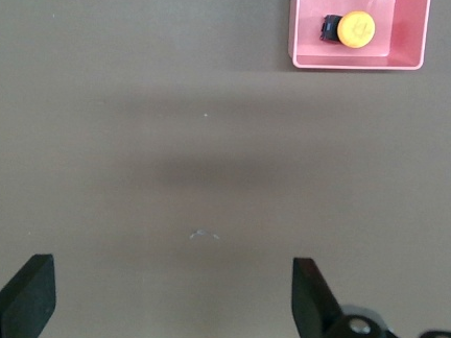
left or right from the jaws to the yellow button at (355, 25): right
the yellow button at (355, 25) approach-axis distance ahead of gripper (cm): 27.9
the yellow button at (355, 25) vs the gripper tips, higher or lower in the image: higher
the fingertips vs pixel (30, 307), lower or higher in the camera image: higher
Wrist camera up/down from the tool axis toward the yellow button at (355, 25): up
